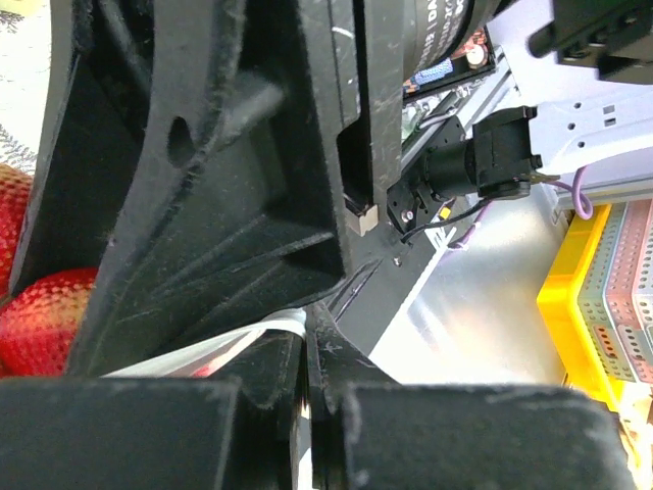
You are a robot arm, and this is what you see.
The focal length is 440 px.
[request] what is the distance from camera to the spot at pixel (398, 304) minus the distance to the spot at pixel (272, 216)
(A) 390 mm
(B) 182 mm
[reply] (A) 390 mm
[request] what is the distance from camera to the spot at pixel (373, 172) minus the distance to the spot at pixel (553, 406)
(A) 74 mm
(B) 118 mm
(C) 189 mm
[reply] (A) 74 mm
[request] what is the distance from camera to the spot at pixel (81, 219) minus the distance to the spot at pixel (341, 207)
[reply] 22 mm.
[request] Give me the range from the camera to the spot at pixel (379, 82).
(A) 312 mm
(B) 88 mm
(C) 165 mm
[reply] (B) 88 mm
